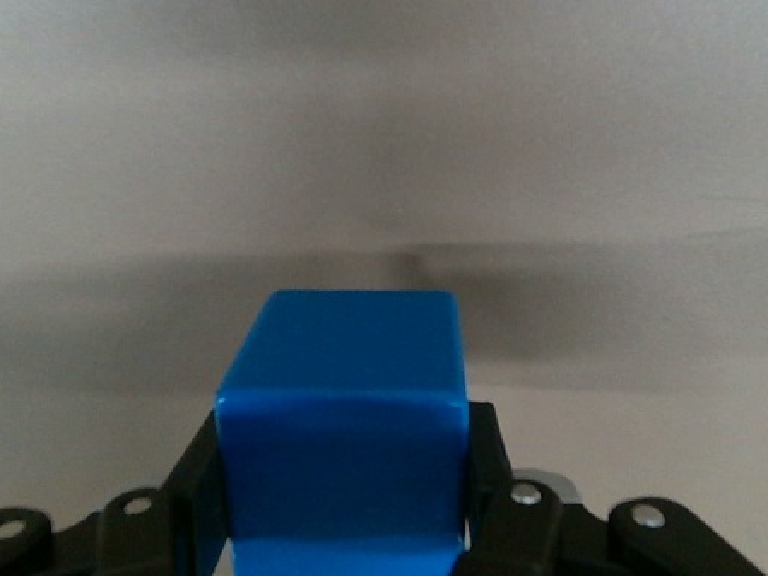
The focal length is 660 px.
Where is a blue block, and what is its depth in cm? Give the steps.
Pixel: (342, 409)
Endpoints: (219, 443), (466, 443)
Size in pixels = 466 - 219 = 247 px
Physical size ≈ 4.9 cm
Depth = focal length * physical size / size in pixels = 660 * 4.9 / 247 = 13.1 cm
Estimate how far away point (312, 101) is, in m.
0.185
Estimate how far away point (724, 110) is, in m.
0.171
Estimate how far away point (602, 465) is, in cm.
21.9
